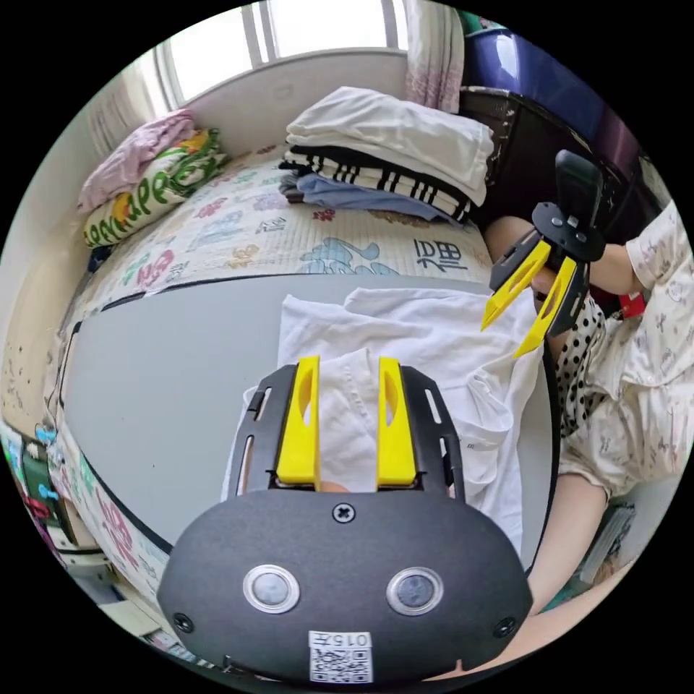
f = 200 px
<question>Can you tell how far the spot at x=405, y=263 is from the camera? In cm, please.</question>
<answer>roughly 37.9 centimeters</answer>
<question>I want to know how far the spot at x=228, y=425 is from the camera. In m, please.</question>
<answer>roughly 0.271 meters</answer>
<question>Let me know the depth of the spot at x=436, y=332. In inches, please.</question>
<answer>roughly 11.7 inches</answer>
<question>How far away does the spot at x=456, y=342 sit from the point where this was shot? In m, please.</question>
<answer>roughly 0.286 meters</answer>
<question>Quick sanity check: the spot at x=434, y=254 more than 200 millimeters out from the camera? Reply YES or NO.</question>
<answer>YES</answer>
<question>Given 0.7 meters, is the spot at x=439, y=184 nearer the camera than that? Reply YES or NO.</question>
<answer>YES</answer>
